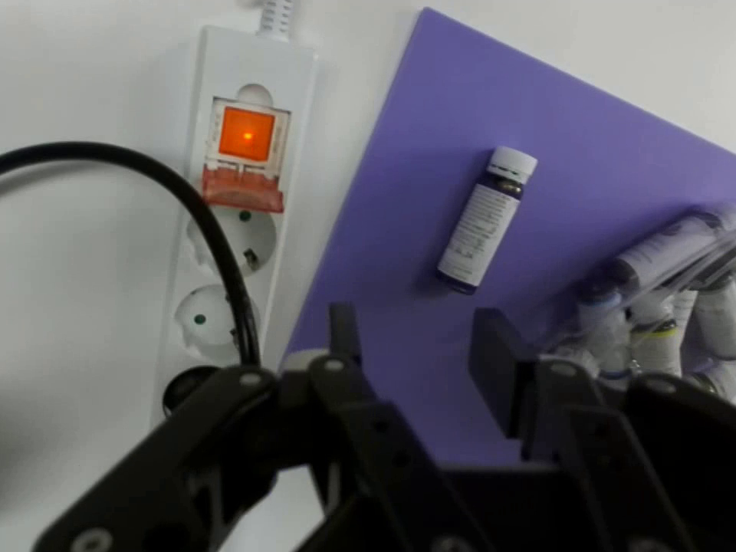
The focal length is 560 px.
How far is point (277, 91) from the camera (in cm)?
23.1
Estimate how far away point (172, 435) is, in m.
0.101
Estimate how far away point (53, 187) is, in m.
0.265
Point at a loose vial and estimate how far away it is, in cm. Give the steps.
Pixel: (482, 231)
Endpoints: (454, 285), (518, 150)
Span in pixels = sqrt((518 - 454)^2 + (285 - 150)^2) = 149 px
Real span ≈ 7.6 cm
Distance from the camera = focal length * real span / span in pixels = 560 * 7.6 / 149 = 28.6 cm
